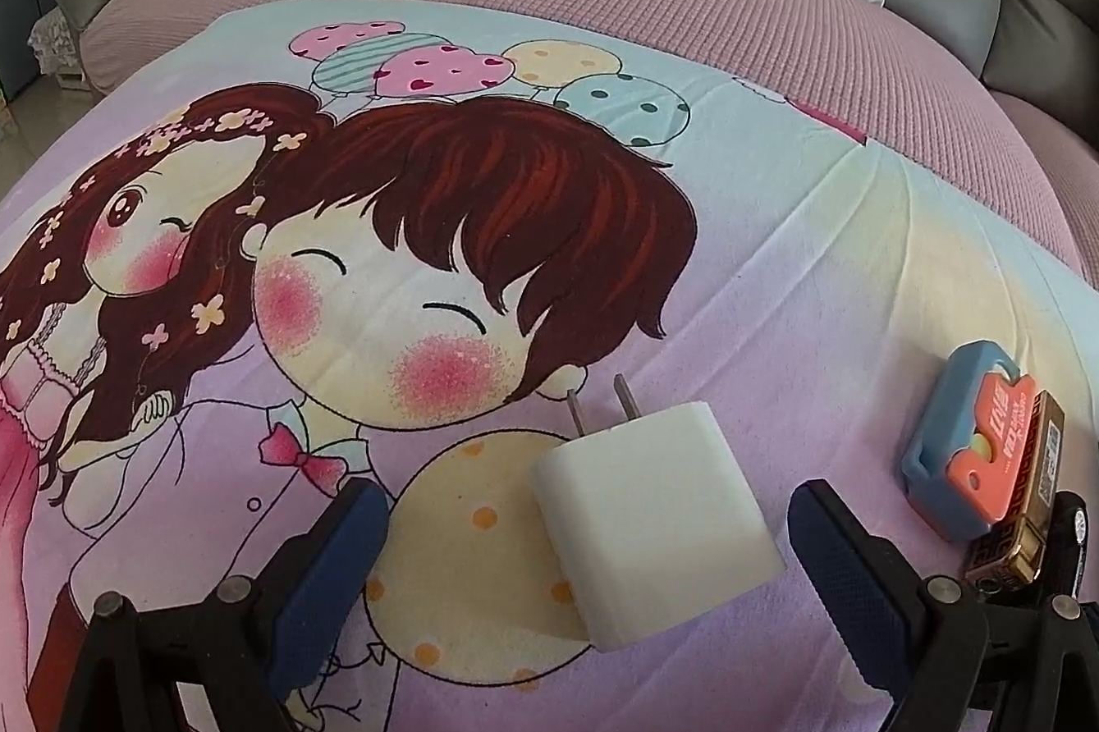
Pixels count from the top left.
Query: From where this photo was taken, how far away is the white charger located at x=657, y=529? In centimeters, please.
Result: Around 9.1 centimeters.
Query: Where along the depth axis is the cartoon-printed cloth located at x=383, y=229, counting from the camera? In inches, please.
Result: Estimated at 5.7 inches.
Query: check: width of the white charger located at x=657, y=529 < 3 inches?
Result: Yep.
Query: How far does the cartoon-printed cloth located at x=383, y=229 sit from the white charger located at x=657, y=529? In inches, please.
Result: About 4.6 inches apart.
